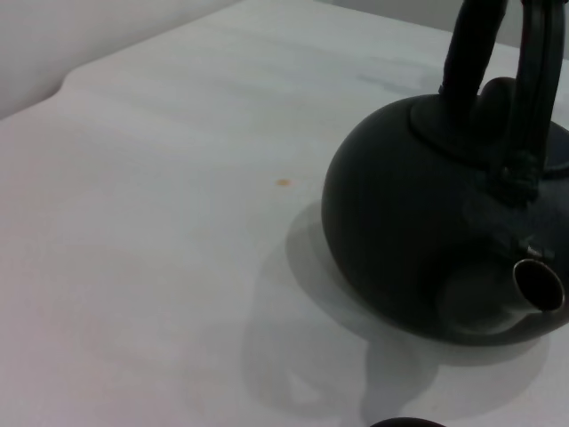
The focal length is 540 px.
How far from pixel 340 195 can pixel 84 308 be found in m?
0.126

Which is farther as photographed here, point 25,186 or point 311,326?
point 25,186

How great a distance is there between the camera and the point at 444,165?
0.701 feet

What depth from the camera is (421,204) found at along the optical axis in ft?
0.690

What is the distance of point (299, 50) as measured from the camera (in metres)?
0.553

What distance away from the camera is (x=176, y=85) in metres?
0.451

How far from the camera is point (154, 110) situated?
41.1 cm

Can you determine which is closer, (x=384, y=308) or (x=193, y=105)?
(x=384, y=308)

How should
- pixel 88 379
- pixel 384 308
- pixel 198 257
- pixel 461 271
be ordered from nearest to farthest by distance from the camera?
pixel 461 271, pixel 88 379, pixel 384 308, pixel 198 257

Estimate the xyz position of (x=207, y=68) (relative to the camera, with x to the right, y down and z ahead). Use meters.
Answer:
(-0.064, -0.132, 0.488)

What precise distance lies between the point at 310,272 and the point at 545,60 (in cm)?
14.7

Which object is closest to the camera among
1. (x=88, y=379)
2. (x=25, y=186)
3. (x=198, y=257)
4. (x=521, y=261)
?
(x=521, y=261)

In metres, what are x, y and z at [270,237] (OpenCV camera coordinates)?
(-0.004, 0.012, 0.302)

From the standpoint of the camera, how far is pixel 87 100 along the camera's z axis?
16.25 inches

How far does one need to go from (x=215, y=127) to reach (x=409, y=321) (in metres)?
0.226

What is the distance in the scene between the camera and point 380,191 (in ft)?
0.734

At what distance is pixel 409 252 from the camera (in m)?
0.211

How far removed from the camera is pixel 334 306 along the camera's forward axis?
262 mm

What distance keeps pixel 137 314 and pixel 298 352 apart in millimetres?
75

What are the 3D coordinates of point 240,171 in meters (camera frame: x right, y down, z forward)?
(-0.025, -0.029, 0.354)

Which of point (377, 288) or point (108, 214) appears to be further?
point (108, 214)

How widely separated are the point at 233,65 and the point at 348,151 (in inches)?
11.14

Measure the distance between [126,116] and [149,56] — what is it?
11.8 cm
